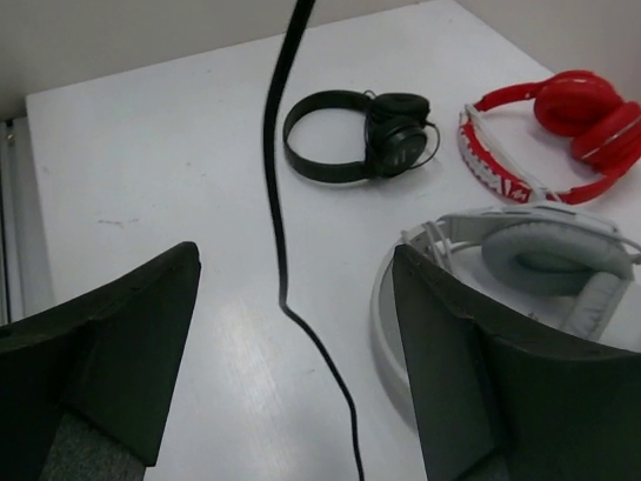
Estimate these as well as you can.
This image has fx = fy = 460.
Input: Left or right of the gripper: the headphones seen at (396,121)?
[A] right [B] left
Output: A
Input: Along the direction of approach, how far does the headphones seen at (396,121) lie ahead of the tips?
[A] 43.4 inches [B] 11.6 inches [C] 84.0 inches [D] 22.4 inches
Output: B
